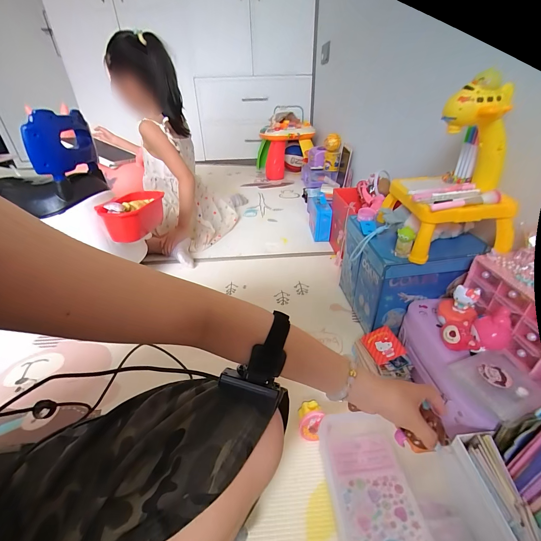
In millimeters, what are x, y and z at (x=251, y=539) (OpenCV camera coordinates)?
(-25, 357, 363)

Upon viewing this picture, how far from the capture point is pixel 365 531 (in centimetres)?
35.5

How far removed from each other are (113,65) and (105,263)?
3.674ft

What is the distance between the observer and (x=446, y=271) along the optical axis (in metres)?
0.546

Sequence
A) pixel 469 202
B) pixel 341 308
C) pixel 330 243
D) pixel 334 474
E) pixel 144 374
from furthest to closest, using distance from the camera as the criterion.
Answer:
pixel 330 243, pixel 341 308, pixel 144 374, pixel 469 202, pixel 334 474

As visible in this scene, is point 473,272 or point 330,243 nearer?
point 473,272

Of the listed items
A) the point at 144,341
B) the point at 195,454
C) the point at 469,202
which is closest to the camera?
the point at 144,341

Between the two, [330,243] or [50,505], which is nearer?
[50,505]

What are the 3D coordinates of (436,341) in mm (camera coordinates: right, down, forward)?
(296, 127, 487)

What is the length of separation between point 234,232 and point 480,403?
97.9 centimetres

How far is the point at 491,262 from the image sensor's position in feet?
1.549

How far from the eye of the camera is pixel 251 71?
206.5 centimetres

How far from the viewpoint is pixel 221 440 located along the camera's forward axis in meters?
0.288

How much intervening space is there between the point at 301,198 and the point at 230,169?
926 mm

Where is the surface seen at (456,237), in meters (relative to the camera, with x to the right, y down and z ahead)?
(0.398, -0.071, 0.584)

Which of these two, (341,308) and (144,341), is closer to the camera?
(144,341)

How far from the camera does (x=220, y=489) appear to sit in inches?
10.61

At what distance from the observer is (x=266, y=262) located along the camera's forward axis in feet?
3.289

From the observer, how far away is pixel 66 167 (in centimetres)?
64.1

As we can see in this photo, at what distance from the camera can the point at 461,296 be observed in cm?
47.3

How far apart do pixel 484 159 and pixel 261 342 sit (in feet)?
1.734

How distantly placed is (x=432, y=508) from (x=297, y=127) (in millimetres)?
1907

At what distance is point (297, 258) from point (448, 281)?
20.61 inches
